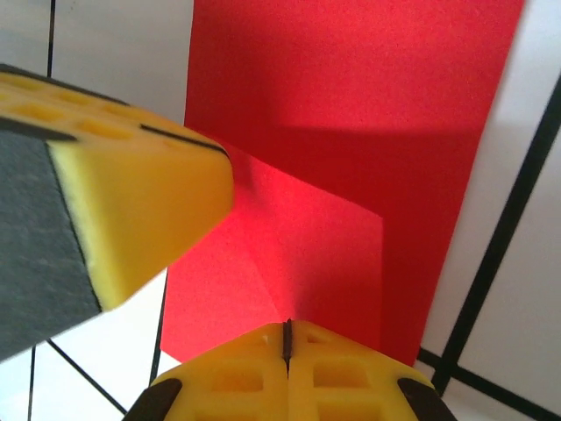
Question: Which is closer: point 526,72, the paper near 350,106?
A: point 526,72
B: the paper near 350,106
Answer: A

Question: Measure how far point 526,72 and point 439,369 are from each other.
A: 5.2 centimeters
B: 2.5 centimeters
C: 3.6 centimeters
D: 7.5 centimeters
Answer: D

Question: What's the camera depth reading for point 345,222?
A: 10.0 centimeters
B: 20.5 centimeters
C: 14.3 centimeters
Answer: A

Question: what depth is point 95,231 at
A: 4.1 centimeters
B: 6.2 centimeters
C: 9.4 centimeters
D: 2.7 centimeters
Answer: B

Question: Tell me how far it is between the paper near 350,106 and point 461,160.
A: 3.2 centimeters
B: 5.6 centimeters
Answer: A

